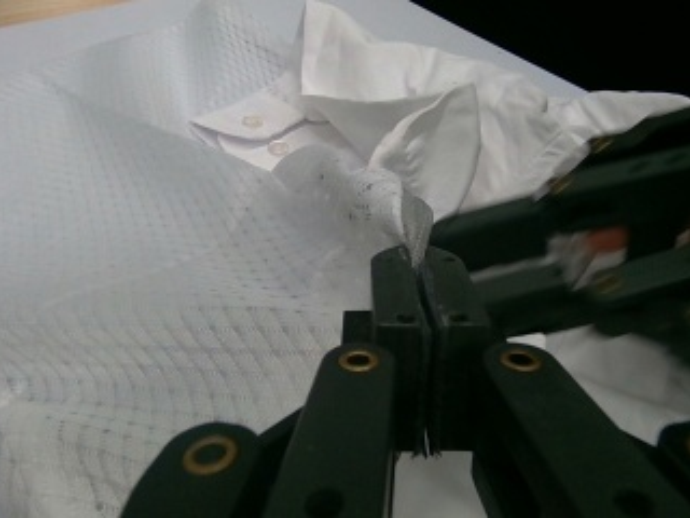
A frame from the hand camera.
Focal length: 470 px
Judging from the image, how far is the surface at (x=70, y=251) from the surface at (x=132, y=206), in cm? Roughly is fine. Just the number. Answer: 4
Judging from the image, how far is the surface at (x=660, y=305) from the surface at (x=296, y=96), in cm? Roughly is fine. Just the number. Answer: 24
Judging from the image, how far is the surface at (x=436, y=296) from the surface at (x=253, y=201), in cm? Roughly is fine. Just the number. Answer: 17
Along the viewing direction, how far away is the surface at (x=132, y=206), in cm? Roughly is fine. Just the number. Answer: 23
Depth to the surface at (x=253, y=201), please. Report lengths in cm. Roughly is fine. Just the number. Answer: 24
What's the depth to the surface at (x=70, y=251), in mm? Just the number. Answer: 209
